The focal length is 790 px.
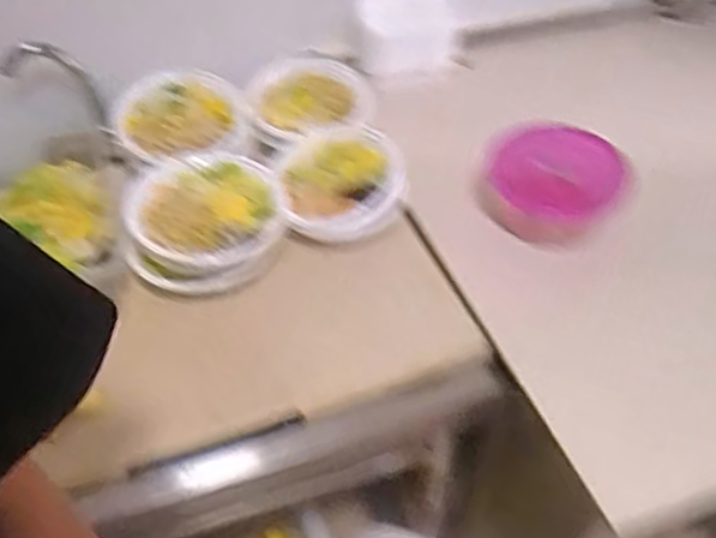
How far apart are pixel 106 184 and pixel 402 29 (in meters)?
0.467

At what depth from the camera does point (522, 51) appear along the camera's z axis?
3.843 feet

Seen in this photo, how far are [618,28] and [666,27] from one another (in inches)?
2.81

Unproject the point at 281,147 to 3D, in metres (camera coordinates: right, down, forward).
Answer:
(-0.097, -0.153, 0.986)

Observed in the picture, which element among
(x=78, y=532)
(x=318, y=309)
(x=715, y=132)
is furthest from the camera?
(x=715, y=132)

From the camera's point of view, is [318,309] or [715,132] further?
[715,132]

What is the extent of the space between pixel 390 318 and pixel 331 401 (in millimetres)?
118

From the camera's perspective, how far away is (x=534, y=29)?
4.027 ft

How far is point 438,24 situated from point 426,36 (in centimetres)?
2.8

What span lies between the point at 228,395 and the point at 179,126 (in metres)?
0.346

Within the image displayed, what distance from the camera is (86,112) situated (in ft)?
3.166

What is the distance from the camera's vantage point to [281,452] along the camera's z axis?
76.0 cm

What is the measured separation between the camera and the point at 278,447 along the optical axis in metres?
0.761

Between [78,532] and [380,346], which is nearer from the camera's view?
[78,532]

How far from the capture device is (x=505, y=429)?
2.544 feet

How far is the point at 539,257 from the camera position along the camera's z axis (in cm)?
93.8

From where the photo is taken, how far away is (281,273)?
897mm

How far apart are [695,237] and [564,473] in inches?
17.58

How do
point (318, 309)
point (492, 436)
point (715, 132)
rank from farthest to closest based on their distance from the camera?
point (715, 132) → point (318, 309) → point (492, 436)

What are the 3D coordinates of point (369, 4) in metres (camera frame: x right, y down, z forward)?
(0.017, -0.378, 1.123)

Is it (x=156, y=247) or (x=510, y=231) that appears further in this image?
(x=510, y=231)

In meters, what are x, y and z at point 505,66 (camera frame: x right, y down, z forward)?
(0.215, -0.296, 1.156)

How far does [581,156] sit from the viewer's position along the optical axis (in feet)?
2.991
